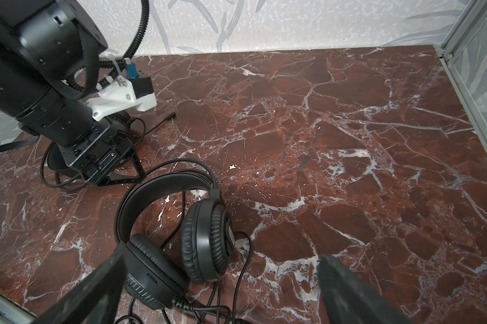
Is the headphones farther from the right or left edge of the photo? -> Right.
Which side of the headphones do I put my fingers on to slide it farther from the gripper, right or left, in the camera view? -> Right.
